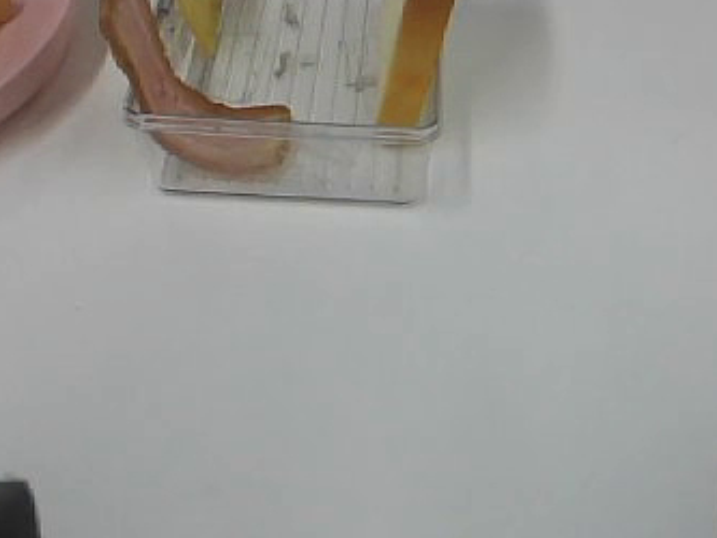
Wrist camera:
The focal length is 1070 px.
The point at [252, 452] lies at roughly 40.0 centimeters from the camera.
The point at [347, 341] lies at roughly 43.3 centimeters from the camera.
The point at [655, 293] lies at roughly 44.8 centimeters from the camera.
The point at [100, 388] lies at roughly 41.9 centimeters from the camera.
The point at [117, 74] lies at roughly 53.6 centimeters from the camera.
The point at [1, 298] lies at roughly 44.7 centimeters from the camera.
